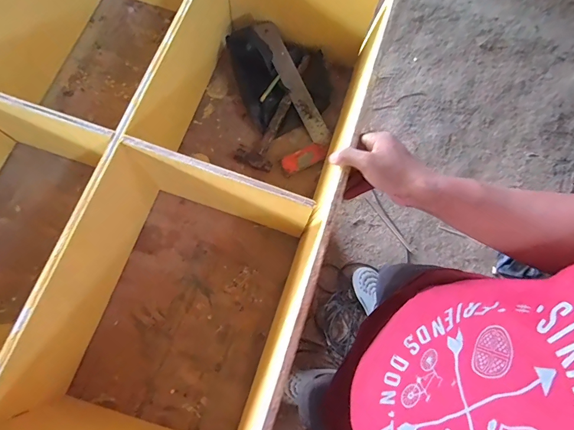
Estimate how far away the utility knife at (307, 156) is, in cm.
71.0
